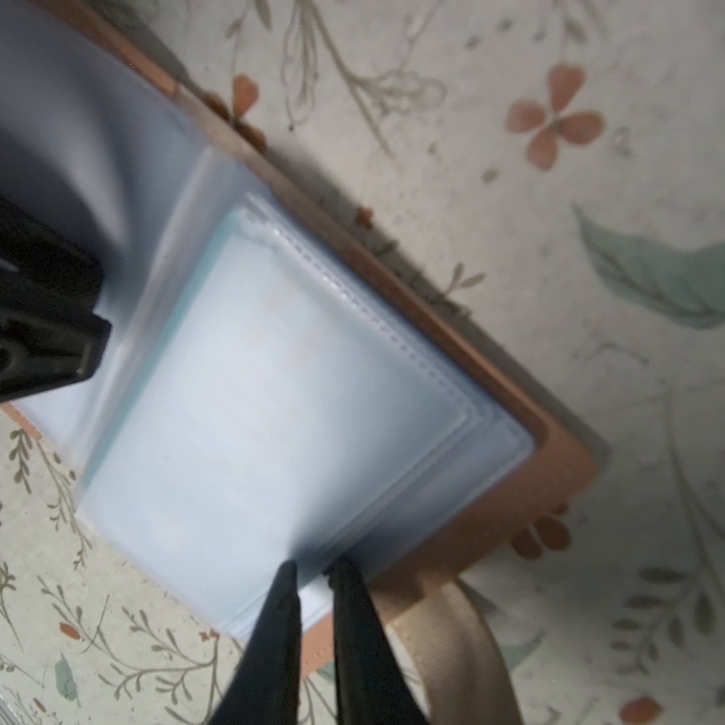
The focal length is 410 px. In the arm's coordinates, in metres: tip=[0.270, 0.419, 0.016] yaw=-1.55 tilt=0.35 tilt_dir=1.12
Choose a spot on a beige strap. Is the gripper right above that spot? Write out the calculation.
Beige strap: pixel (443, 632)
Where the gripper would land: (327, 581)
Error right in the picture ~ 0.027 m
Error up in the picture ~ -0.007 m
Picture right, in the arm's axes = (cos(yaw), sin(yaw)) = (cos(-1.55), sin(-1.55)) = (0.021, -1.000)
Picture up, in the arm's axes = (-sin(yaw), cos(yaw)) = (1.000, 0.021)
Move = error right * picture right + error up * picture up = 0.027 * (0.021, -1.000) + (-0.007) * (1.000, 0.021) = (-0.006, -0.027) m
Goal = tip + move = (0.270, 0.419) + (-0.006, -0.027) = (0.264, 0.392) m
Distance to move = sqrt((-0.006)**2 + (-0.027)**2) = 0.028 m
Lined up (within 0.02 m)? 0.028 >= 0.02, so no
